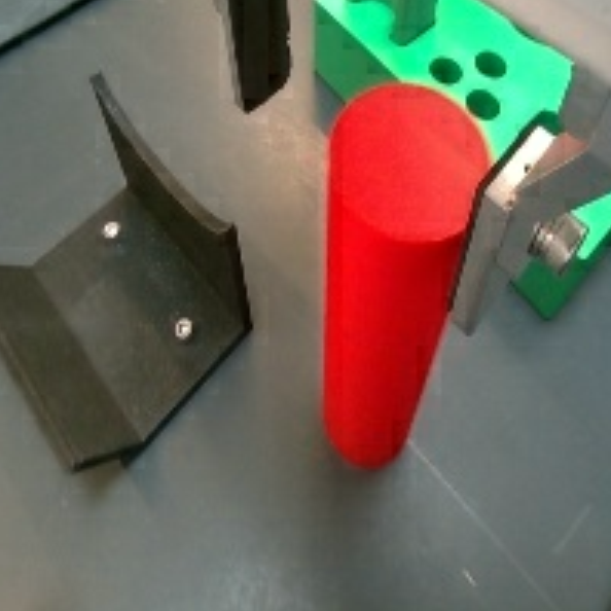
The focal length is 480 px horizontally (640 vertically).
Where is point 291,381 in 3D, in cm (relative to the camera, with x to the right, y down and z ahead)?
(-0.7, 3.2, 27.7)

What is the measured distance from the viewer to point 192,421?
269mm

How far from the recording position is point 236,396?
274 millimetres

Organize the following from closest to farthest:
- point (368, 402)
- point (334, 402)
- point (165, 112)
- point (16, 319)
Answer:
point (368, 402)
point (334, 402)
point (16, 319)
point (165, 112)

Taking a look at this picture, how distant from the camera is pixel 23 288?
0.934 feet

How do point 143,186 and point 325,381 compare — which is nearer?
point 325,381

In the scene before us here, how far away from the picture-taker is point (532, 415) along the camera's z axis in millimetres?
265

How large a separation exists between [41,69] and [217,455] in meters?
0.287

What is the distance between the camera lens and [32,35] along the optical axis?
40.2 centimetres

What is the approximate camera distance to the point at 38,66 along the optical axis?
38.7cm

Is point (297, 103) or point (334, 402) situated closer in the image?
point (334, 402)

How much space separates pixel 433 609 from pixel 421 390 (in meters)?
0.084

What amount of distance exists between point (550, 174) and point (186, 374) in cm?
21.4

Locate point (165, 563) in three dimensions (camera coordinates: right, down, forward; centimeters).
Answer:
(-6.8, 9.3, 24.1)

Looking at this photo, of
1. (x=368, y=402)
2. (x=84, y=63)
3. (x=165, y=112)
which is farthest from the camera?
(x=84, y=63)

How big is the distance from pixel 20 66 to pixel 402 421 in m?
0.368

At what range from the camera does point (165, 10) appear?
0.413 meters

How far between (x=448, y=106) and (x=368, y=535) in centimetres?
16.5

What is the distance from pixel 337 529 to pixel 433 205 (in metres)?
0.155

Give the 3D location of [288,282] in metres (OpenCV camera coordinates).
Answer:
(-0.010, -0.011, 0.303)

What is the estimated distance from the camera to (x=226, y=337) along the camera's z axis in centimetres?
28.1

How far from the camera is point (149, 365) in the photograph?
27.5cm
